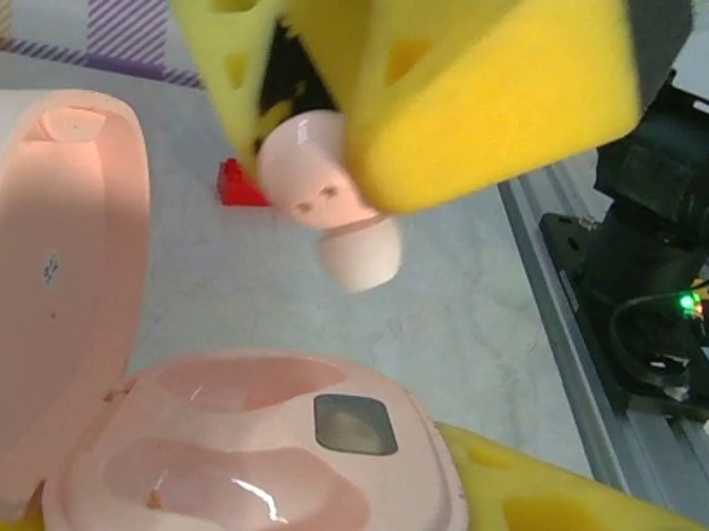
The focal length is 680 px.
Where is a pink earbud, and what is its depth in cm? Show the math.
Location: (307, 184)
Edge pixels: (286, 121), (370, 287)
Apparent size = sqrt((370 - 286)**2 + (287 - 121)**2) = 186 px
Physical size ~ 2.5 cm
Distance = focal length * physical size / apparent size = 680 * 2.5 / 186 = 9.1 cm
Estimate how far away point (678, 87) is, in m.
0.376
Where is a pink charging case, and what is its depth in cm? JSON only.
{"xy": [231, 488], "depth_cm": 6.3}
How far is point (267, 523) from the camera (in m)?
0.059
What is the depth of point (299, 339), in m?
0.385
